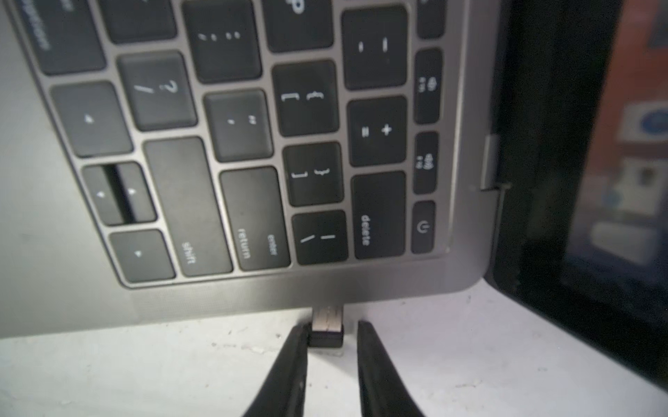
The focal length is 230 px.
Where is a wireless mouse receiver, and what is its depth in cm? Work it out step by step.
Position in the image: (326, 330)
Opposite edges: (311, 327), (343, 327)
Span in pixels = 343 − 311 = 32 px
True span ≈ 1.3 cm
Depth = focal length × true span ÷ span in pixels = 230 × 1.3 ÷ 32 = 9.3 cm
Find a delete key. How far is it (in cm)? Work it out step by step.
Position in the image: (379, 212)
Opposite edges: (378, 173), (381, 257)
Span in pixels = √((381 − 378)² + (257 − 173)²) = 84 px
True span ≈ 2.8 cm
Depth = focal length × true span ÷ span in pixels = 230 × 2.8 ÷ 84 = 7.7 cm
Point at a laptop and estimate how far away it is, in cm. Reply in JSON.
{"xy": [224, 303], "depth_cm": 8.6}
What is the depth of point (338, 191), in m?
0.072
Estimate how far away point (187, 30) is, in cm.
5.7
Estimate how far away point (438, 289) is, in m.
0.086
